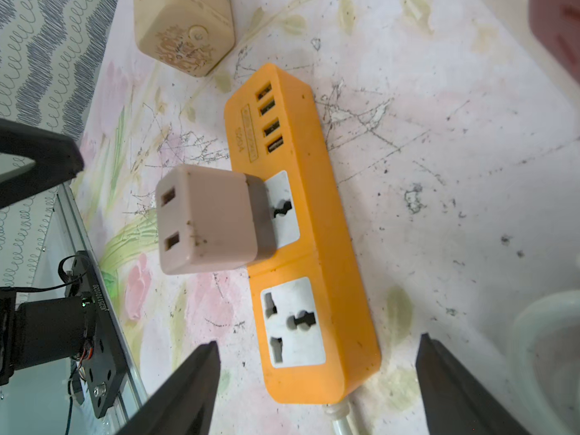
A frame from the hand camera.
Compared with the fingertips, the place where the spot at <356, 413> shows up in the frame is lower.
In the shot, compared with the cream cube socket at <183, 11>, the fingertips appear lower.
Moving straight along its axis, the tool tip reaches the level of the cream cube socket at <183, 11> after 16.4 centimetres.
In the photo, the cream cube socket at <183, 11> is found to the left of the gripper.
